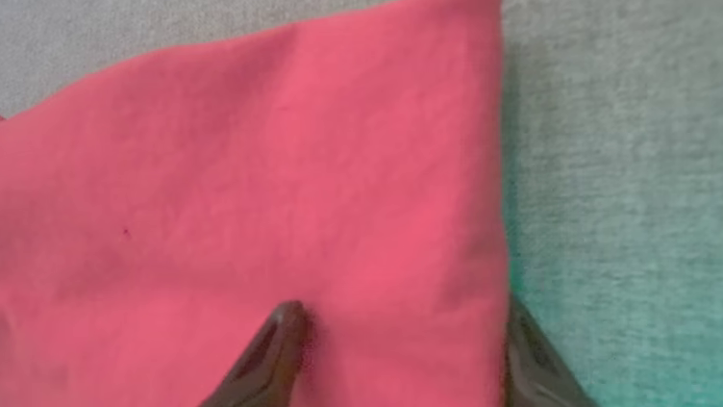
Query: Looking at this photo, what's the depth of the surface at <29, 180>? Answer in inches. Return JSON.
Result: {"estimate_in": 5.7}
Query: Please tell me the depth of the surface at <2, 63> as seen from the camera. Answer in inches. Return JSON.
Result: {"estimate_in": 9.8}
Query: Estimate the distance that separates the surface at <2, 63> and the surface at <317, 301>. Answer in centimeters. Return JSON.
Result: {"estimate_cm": 23.7}
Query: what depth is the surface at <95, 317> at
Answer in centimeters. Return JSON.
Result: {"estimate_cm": 14.4}
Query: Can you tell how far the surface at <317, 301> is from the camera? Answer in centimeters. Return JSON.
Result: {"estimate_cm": 10.5}
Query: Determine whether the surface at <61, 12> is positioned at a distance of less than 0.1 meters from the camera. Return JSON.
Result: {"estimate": false}
